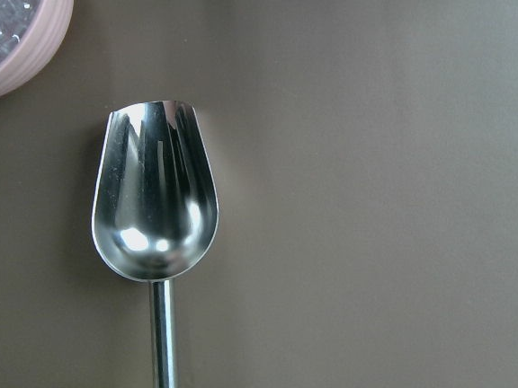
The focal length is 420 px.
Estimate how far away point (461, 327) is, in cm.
34.3
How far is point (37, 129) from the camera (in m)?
0.35
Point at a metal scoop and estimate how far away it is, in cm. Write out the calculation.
Position in the image: (154, 217)
Opposite edges: (95, 244), (209, 244)
Apparent span = 209 − 95 = 114 px
Actual span ≈ 8.5 cm
Depth = focal length × actual span / apparent span = 420 × 8.5 / 114 = 31.3 cm
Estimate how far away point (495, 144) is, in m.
0.34
